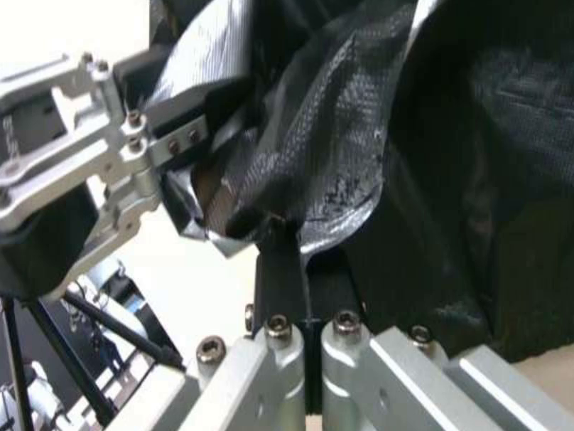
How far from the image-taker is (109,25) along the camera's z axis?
1.280 feet

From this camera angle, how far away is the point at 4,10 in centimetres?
49.2

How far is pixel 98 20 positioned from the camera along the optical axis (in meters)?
0.40

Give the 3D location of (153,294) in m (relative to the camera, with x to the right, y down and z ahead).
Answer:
(-0.236, 0.104, 0.601)

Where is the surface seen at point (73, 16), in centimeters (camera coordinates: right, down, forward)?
(-26.9, -18.7, 41.6)

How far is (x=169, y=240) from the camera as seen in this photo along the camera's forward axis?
0.51 metres

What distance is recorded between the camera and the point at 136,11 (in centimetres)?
36.0

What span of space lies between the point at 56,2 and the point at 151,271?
320 mm

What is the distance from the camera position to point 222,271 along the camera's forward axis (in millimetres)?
470

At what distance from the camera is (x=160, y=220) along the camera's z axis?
0.50 metres

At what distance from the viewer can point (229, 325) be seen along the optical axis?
0.51 meters

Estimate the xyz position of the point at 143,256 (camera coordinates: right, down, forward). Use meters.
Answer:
(-0.237, 0.051, 0.564)

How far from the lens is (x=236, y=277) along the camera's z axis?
459mm
